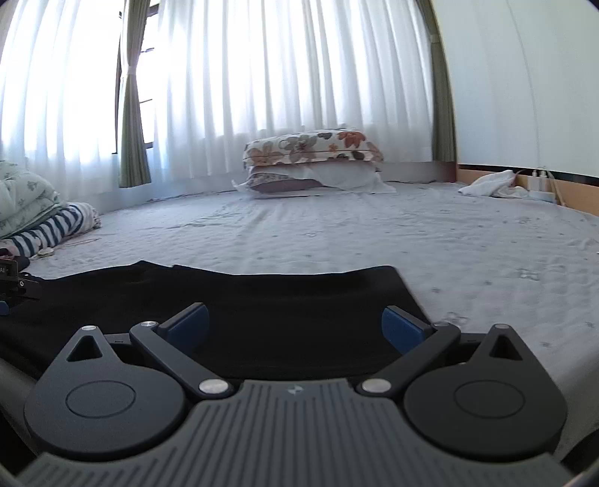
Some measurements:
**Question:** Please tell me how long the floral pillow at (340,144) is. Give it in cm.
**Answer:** Around 64.4 cm

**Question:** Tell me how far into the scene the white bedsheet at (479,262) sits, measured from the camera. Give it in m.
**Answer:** Around 0.376 m

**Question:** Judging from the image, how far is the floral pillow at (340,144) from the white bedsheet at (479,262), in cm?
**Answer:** Around 106.6 cm

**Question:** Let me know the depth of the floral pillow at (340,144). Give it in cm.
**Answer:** Around 131.6 cm

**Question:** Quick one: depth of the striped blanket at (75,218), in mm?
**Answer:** Around 841 mm

